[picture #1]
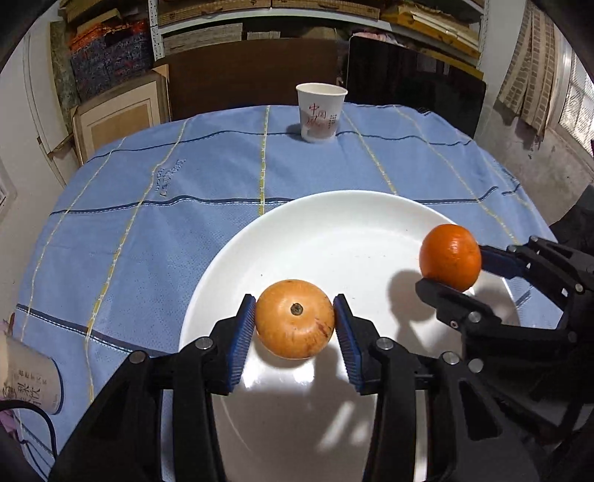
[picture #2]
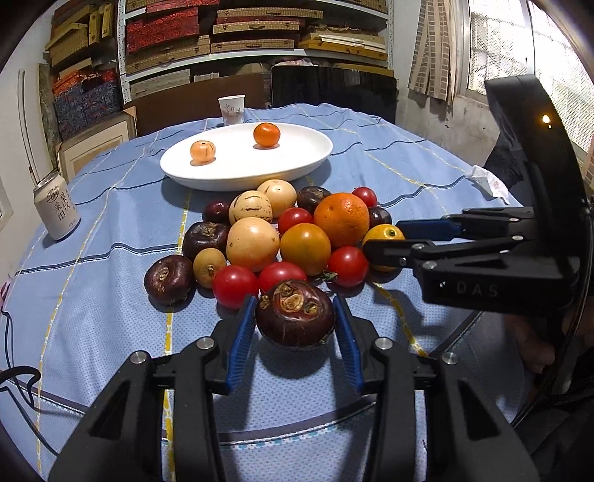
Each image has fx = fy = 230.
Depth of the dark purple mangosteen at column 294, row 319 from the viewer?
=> approximately 10.0cm
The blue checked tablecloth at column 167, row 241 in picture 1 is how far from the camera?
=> approximately 19.6cm
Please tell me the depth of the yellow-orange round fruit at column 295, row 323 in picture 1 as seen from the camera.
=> approximately 10.3cm
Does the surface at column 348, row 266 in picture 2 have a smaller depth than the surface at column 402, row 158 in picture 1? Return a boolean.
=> true
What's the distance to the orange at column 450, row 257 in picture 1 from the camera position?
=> approximately 11.0cm
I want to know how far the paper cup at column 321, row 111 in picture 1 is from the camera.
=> approximately 27.0cm
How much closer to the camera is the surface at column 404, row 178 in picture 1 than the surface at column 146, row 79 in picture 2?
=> 61.8cm
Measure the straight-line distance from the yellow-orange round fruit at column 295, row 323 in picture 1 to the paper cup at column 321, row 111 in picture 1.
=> approximately 27.6cm
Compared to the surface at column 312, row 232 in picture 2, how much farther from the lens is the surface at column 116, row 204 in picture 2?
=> approximately 8.9cm
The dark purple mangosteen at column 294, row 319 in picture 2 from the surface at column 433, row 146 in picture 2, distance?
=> approximately 50.7cm
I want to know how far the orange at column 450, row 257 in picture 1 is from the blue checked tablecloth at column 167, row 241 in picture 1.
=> approximately 22.9cm
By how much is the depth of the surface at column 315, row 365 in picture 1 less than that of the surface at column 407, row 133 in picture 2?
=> 33.6cm
